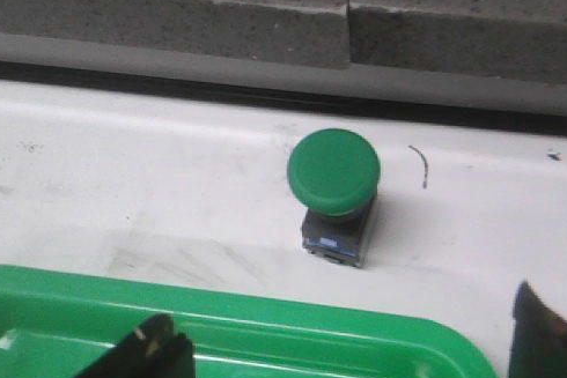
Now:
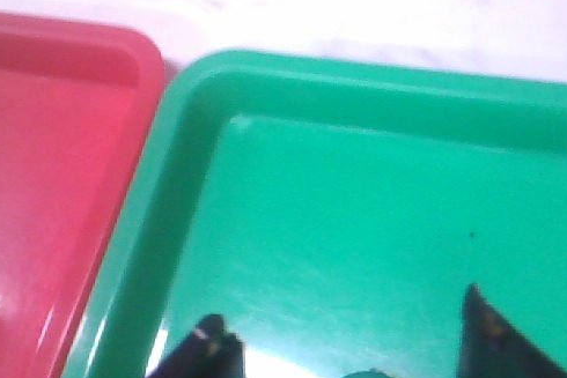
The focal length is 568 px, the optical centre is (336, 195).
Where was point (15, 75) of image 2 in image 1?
out of view
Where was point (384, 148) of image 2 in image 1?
hidden
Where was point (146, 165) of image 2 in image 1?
out of view
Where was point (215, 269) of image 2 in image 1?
out of view
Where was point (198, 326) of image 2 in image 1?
on the gripper
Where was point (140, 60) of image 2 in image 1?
out of view
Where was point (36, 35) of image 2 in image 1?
out of view
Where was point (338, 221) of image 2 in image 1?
out of view
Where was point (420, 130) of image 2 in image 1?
[217, 350]
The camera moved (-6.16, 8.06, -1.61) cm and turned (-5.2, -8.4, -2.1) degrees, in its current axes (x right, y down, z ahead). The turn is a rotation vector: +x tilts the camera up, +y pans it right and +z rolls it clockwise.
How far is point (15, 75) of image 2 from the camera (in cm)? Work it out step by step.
Same point in image 1: out of view, so can't triangulate
Depth by eye ≈ 35.4 cm
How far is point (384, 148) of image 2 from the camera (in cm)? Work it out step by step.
Same point in image 1: hidden, so can't triangulate
Depth by eye ≈ 30.1 cm
